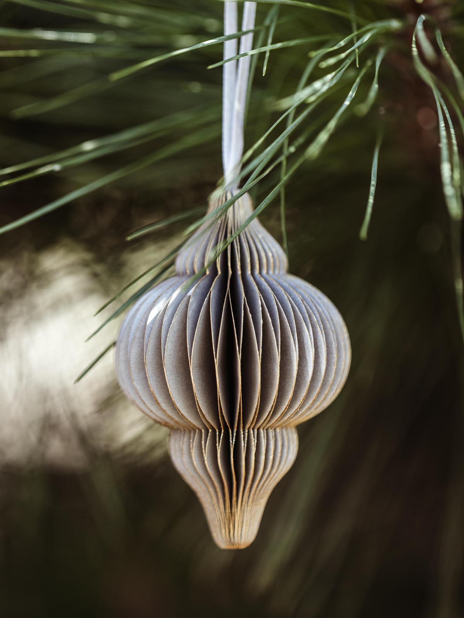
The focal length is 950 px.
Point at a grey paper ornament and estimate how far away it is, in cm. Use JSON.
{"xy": [232, 366], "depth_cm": 28.2}
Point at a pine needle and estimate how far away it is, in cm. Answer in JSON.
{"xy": [371, 191], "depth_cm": 28.0}
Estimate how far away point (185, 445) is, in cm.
29.1
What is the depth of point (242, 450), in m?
0.278
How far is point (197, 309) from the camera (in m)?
0.274
